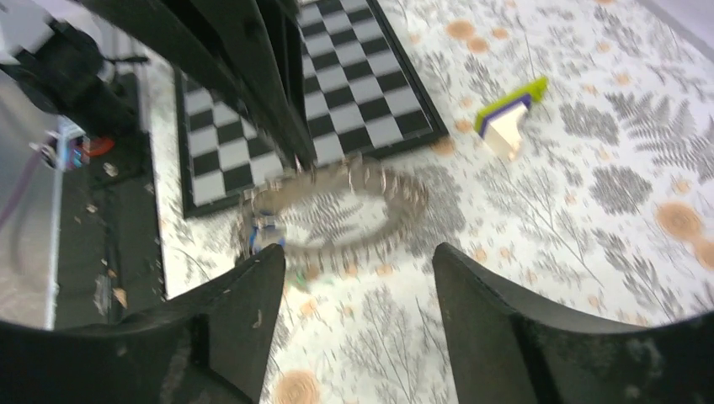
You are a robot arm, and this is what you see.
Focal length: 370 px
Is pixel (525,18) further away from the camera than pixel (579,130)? yes
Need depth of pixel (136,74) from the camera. Depth: 56 cm.
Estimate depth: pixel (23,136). I'd estimate 52 cm.
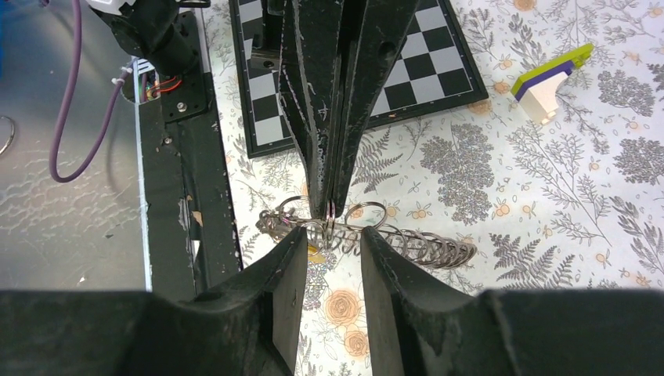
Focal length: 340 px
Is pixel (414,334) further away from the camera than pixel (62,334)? yes
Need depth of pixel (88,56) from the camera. Depth: 57 cm.
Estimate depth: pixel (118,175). I'd estimate 49 cm.
